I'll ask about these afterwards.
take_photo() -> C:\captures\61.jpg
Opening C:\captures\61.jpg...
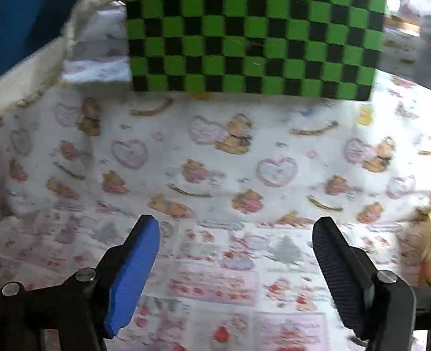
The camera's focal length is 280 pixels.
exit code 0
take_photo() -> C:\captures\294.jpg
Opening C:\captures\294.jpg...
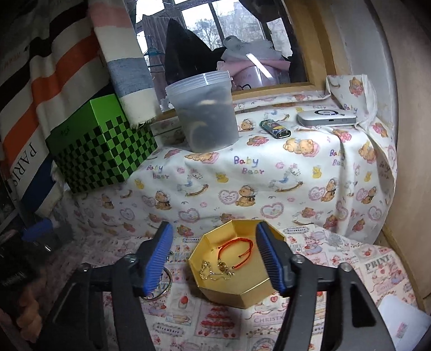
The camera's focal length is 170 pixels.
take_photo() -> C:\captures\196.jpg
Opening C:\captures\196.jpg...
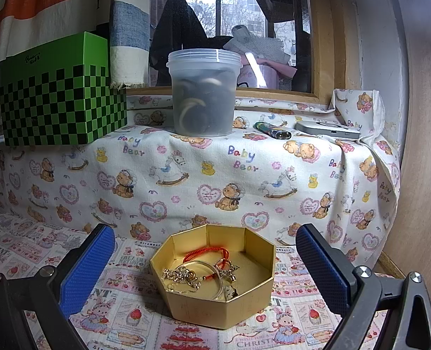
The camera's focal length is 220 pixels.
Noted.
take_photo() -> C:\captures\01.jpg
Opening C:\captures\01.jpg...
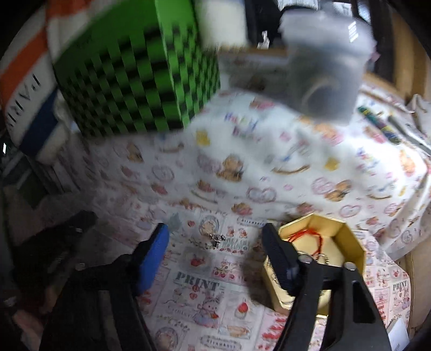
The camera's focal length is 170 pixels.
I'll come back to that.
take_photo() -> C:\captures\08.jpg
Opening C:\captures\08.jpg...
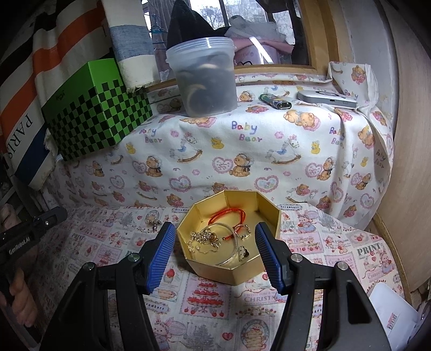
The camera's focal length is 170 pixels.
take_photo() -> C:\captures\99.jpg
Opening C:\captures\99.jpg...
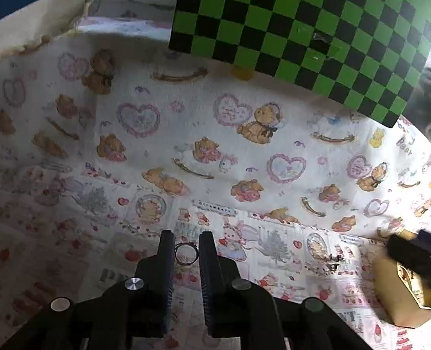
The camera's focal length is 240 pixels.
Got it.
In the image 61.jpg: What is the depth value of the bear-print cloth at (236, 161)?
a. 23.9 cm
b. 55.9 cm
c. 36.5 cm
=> a
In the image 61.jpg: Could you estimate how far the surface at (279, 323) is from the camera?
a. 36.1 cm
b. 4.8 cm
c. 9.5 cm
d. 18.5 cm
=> d
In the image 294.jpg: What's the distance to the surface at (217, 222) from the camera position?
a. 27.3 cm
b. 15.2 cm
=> a
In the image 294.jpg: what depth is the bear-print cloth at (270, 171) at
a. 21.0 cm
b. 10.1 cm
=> a
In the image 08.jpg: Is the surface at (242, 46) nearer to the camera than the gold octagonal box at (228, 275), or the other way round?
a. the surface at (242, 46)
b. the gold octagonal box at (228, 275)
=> b
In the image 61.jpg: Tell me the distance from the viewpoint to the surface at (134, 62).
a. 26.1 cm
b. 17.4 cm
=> b
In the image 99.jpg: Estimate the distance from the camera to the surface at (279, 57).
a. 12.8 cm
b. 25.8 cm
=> a
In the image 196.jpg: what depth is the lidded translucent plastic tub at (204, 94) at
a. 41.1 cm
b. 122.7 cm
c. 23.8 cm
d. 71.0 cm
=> c
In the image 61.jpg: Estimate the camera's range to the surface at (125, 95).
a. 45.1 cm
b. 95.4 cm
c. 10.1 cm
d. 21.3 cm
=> d
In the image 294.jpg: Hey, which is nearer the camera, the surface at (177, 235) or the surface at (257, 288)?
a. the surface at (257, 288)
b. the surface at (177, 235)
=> a
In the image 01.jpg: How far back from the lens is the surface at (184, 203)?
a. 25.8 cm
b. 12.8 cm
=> a
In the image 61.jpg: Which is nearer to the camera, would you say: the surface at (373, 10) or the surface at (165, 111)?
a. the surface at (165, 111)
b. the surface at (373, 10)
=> b
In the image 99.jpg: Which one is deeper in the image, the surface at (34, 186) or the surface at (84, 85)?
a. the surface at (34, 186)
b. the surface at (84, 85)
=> a
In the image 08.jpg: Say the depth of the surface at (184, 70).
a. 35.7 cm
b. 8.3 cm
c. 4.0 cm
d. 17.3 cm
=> d
